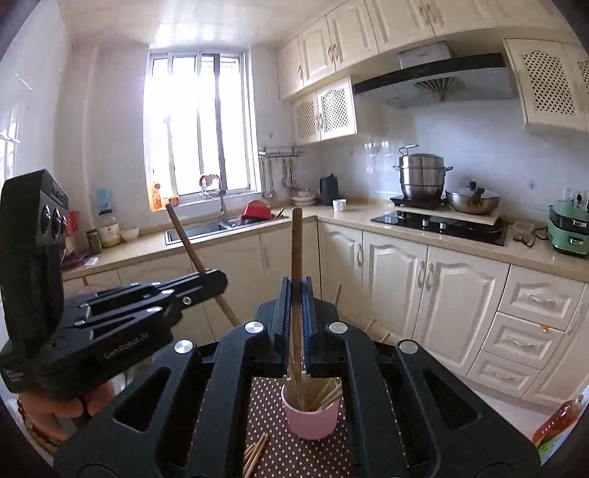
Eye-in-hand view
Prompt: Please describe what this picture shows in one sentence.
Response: The picture shows a kitchen with cream cabinets, a sink beneath a bright window and a black hob, while in the foreground black gripper jaws are positioned around an upright wooden stick above a pink cup on a dark polka-dot surface.

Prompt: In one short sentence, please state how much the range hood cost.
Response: The price of the range hood cannot be determined from the photo.

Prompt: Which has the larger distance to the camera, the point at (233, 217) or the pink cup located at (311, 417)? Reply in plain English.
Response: I'd go with the point at (233, 217).

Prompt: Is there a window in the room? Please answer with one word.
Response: Yes

